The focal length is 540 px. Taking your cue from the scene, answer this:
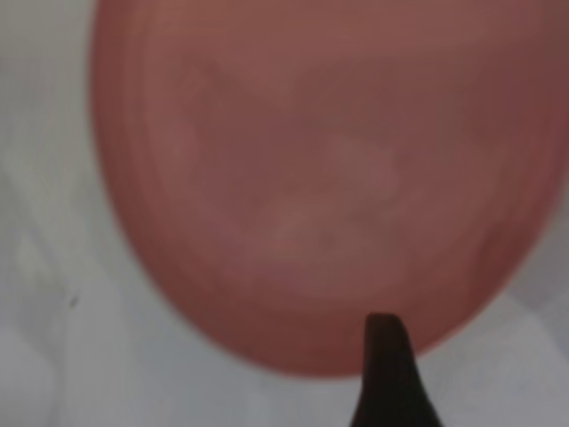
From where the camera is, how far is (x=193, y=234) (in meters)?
0.255

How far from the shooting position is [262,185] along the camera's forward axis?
0.228 metres

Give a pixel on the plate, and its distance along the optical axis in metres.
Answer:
(330, 177), 0.210 metres

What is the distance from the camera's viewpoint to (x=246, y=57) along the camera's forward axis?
222 millimetres

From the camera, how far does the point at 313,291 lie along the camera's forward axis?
22.1cm

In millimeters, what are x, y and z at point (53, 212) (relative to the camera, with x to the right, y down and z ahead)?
(-135, -4, 326)

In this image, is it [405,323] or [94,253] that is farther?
[94,253]

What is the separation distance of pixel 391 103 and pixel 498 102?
0.116 feet

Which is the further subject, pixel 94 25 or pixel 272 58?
pixel 94 25

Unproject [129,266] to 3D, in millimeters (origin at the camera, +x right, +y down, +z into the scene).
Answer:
(-81, 26, 293)

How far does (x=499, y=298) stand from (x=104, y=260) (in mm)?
211

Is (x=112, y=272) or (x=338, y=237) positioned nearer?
(x=338, y=237)

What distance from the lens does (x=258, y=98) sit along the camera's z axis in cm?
22.2

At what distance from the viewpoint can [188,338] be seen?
10.80 inches

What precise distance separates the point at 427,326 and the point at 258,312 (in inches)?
3.02

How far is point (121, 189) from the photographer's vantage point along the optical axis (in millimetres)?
268

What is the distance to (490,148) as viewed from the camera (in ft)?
0.568
